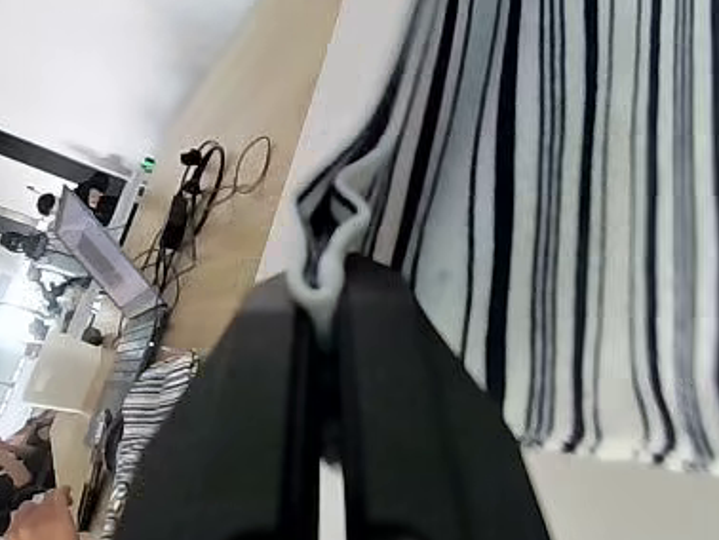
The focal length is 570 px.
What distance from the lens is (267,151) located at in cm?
71.3

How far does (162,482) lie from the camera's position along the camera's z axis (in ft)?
0.19

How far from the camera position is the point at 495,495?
0.187 ft

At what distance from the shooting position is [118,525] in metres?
0.05

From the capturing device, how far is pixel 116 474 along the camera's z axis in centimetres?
74.3

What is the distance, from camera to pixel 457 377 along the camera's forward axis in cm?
6.8
